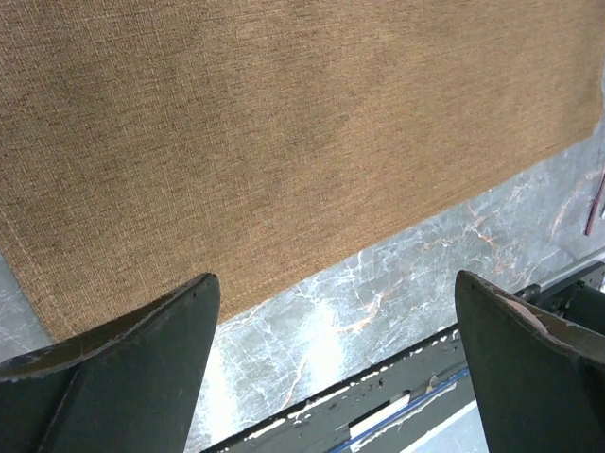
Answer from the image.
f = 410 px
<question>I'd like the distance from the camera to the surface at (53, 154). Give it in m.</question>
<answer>0.165 m</answer>
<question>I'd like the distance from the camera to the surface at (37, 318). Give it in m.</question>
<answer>0.182 m</answer>
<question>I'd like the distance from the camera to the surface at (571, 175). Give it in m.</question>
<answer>0.408 m</answer>
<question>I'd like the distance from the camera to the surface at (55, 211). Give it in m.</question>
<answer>0.172 m</answer>
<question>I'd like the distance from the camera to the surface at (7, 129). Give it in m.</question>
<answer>0.156 m</answer>
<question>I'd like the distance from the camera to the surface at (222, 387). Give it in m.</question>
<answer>0.247 m</answer>
